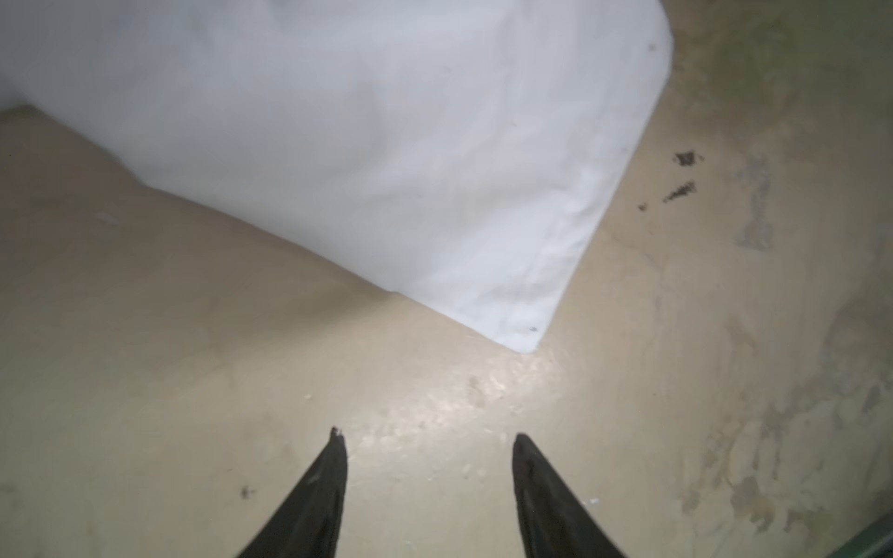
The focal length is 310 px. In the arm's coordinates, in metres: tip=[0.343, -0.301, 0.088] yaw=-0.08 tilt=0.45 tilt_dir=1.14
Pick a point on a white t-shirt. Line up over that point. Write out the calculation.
White t-shirt: pixel (387, 145)
Going straight down, the gripper lands at: (405, 367)
Error right in the image: about -0.008 m
Error up in the image: about 0.105 m
Image right, in the arm's axes = (cos(yaw), sin(yaw)) = (cos(-0.08), sin(-0.08)) = (0.997, -0.080)
Image up, in the arm's axes = (-sin(yaw), cos(yaw)) = (0.080, 0.997)
Move = error right * image right + error up * image up = -0.008 * (0.997, -0.080) + 0.105 * (0.080, 0.997) = (0.000, 0.105) m
Target = tip + move = (0.343, -0.301) + (0.000, 0.105) = (0.343, -0.196) m
Length of the move = sqrt(0.000^2 + 0.105^2) = 0.105 m
Lined up before moving (within 0.02 m)? 0.105 >= 0.02, so no
